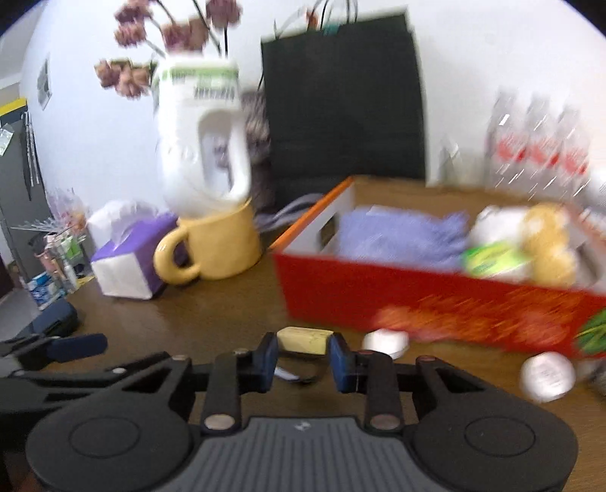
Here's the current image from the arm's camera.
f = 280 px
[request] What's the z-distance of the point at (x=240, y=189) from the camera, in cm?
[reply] 32.4 cm
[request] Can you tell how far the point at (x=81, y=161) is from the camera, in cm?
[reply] 100.8 cm
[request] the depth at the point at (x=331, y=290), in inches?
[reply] 8.3 in
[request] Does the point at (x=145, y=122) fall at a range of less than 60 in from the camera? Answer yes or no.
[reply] Yes
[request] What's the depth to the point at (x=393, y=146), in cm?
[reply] 35.0 cm
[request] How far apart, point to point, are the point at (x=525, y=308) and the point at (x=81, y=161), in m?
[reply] 1.647 m
